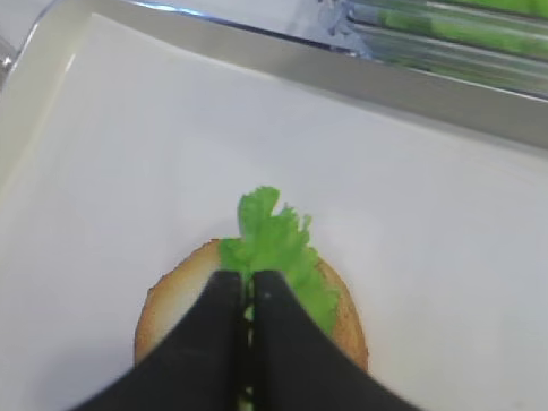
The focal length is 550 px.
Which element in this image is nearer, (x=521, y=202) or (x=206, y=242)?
(x=521, y=202)

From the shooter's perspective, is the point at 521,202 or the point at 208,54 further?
the point at 208,54

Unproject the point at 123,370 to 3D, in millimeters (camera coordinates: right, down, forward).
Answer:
(-69, 76, 252)

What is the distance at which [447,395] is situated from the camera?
211 millimetres

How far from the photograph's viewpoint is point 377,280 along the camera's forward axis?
22.9cm

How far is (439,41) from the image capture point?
0.201 meters

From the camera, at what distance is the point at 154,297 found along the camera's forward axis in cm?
23.2

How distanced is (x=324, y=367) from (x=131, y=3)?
253 mm

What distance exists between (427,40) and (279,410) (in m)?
0.169

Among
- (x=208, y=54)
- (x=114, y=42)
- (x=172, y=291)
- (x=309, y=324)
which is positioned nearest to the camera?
(x=309, y=324)

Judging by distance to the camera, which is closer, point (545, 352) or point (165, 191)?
point (545, 352)

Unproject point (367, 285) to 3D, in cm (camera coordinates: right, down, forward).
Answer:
(3.8, 3.3, 23.0)

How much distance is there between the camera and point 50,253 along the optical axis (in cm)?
28.1

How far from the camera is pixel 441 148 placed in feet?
0.772

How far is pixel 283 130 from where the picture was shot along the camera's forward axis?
0.853 feet

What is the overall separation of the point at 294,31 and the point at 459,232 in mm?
127

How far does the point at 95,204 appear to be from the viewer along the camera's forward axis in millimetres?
281

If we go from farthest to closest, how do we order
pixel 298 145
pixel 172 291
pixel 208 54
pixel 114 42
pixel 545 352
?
pixel 114 42 → pixel 208 54 → pixel 298 145 → pixel 172 291 → pixel 545 352

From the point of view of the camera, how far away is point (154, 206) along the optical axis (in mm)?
270

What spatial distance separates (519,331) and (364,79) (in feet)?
0.384

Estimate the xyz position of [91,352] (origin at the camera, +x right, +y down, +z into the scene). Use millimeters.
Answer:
(-86, 69, 259)

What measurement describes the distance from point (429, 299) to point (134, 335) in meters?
0.132

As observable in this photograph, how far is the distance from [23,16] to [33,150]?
9.4cm
